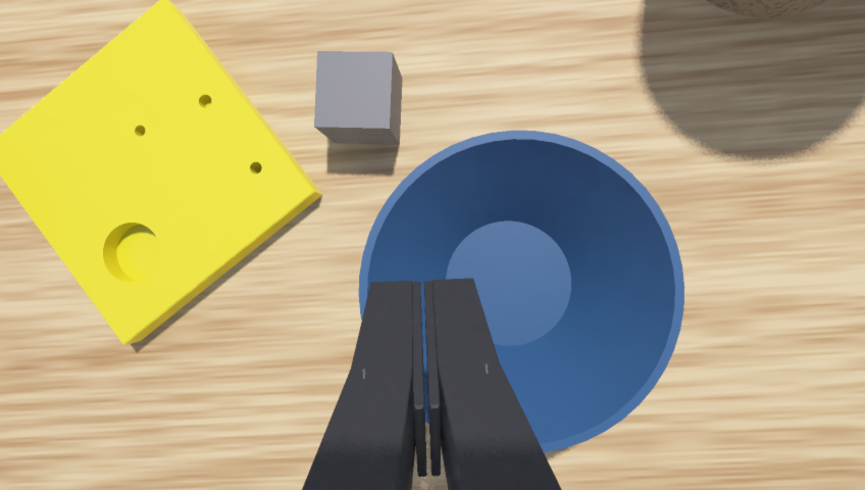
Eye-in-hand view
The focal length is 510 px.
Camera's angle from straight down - 4 deg
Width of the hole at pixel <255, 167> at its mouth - 0.2 inches
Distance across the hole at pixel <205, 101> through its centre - 0.2 inches
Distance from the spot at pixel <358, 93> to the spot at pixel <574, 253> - 3.8 inches
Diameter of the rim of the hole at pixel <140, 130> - 0.2 inches
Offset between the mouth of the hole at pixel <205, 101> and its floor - 0.2 inches
